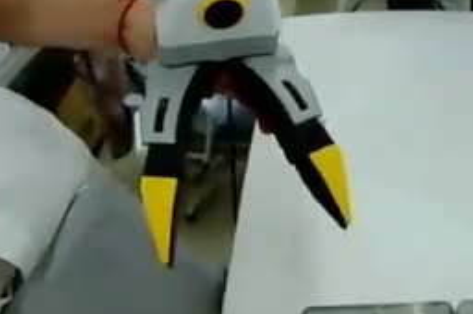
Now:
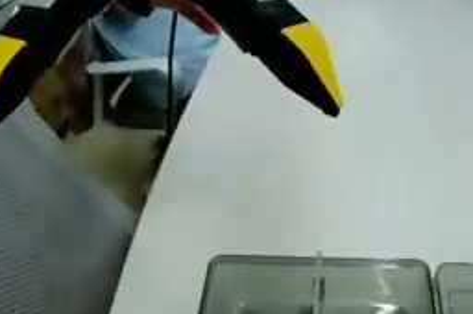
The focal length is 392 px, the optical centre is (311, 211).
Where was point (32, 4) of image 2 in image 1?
[157, 141]
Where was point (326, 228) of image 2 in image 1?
[374, 270]
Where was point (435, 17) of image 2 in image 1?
[450, 51]
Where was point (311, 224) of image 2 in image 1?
[363, 268]
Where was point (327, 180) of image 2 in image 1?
[372, 229]
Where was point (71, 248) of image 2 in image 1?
[179, 302]
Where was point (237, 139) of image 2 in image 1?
[295, 195]
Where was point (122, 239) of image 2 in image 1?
[214, 287]
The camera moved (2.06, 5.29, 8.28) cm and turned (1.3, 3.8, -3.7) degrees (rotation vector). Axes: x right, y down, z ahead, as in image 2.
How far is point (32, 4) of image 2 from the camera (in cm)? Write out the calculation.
In image 1: (157, 141)
Lens distortion: too large to triangulate
Depth by eye ≈ 12.5 cm
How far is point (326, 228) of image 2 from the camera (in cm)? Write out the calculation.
In image 1: (374, 270)
Lens distortion: small
Without the rotation = (374, 270) rotated by (-1.3, -3.8, 3.7) degrees = (344, 282)
Shift in y = 282 − 228 = 54 px
Pixels from centre = 282 − 211 = 71 px
Depth = (focal length × move down − pixels from centre × move ahead) ÷ shift = (392 × 5.29 − 71 × 8.28) ÷ 54 = (2073.68 − 587.88) ÷ 54 = 1485.8 ÷ 54 = 27.5 cm
